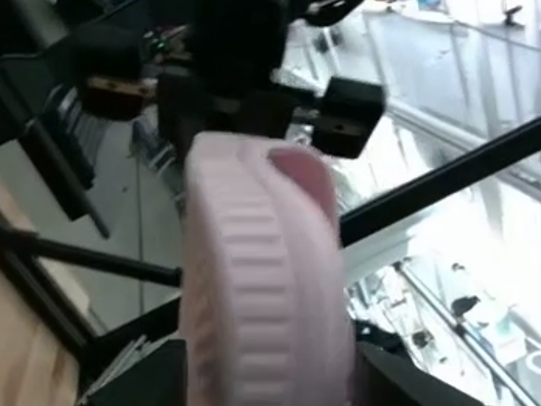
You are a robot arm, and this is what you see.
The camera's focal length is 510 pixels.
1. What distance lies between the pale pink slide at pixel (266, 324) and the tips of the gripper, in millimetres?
16 mm
